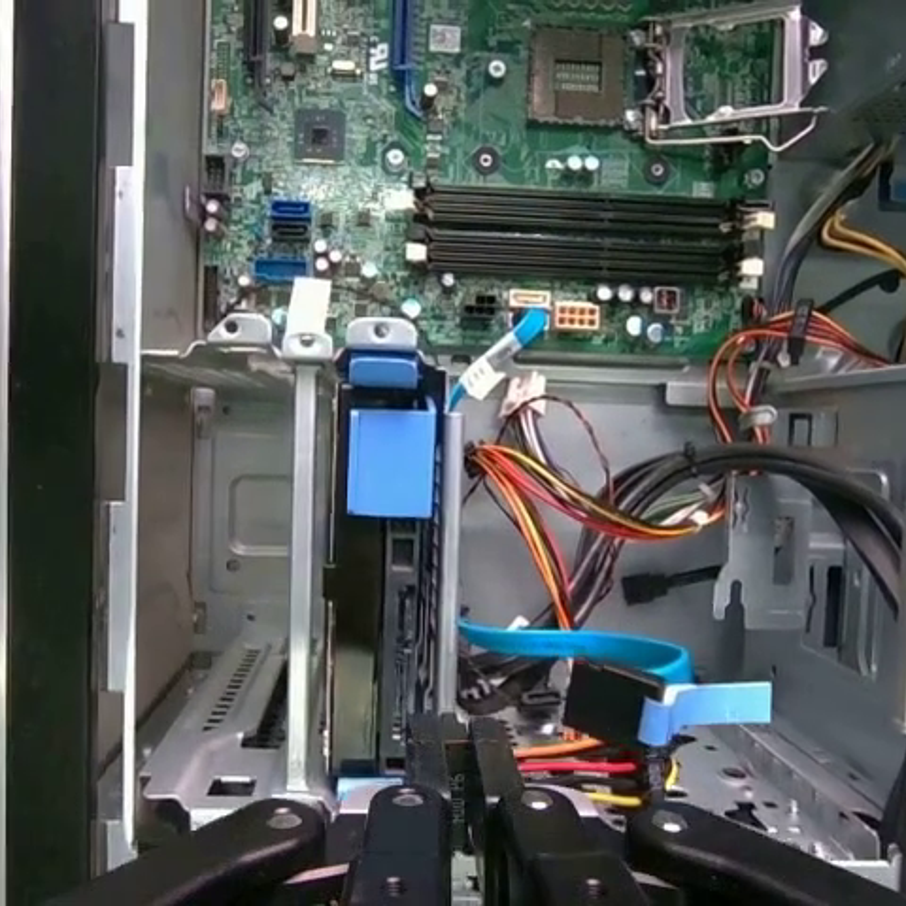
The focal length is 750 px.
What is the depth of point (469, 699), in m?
0.282
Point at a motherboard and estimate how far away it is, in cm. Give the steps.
Location: (442, 159)
Opposite edges: (202, 180), (765, 180)
Span in pixels = 765 - 202 = 563 px
Physical span ≈ 24.3 cm
Depth = focal length * physical span / span in pixels = 750 * 24.3 / 563 = 32.4 cm
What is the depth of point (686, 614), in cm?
34.8
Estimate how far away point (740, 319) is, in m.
0.328
